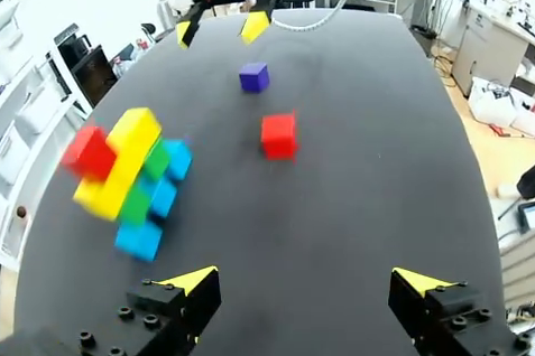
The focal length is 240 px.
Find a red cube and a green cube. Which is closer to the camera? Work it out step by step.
Red cube: at (278, 141), depth ≈ 21.7 cm
Green cube: at (159, 158), depth ≈ 18.6 cm
Depths: 18.6 < 21.7
Closer: green cube
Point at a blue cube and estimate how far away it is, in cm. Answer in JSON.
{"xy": [139, 241], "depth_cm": 16.2}
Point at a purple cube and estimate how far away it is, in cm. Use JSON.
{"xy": [254, 74], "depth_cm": 27.6}
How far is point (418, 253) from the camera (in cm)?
17.8
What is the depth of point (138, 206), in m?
0.163
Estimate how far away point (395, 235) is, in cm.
18.8
